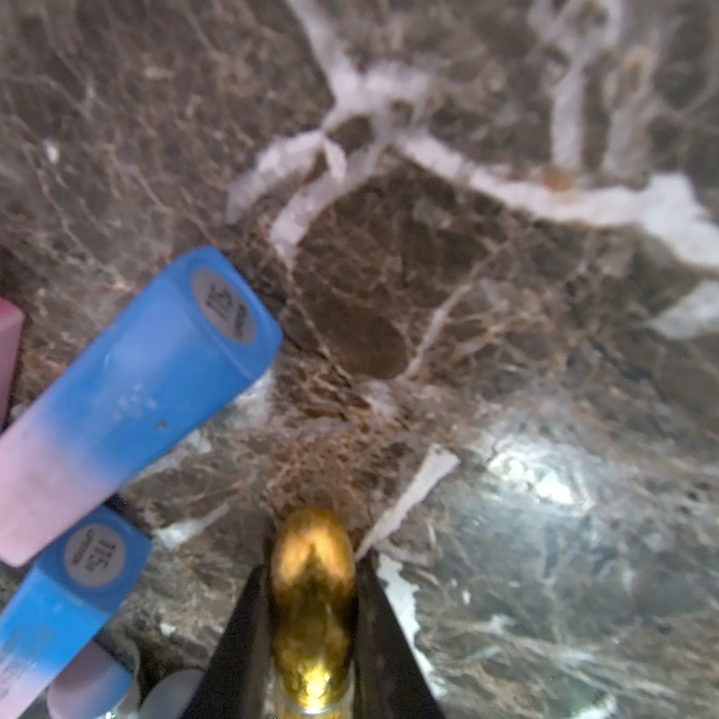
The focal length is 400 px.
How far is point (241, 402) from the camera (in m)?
0.081
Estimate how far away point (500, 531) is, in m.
0.083
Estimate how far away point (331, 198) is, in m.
0.063
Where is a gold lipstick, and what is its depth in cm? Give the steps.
Position in the image: (311, 560)
Endpoints: (272, 614), (355, 614)
Size in the image = 355 - 272 = 83 px
True size ~ 1.6 cm
Distance from the camera = focal length * true size / size in the image = 400 * 1.6 / 83 = 7.7 cm
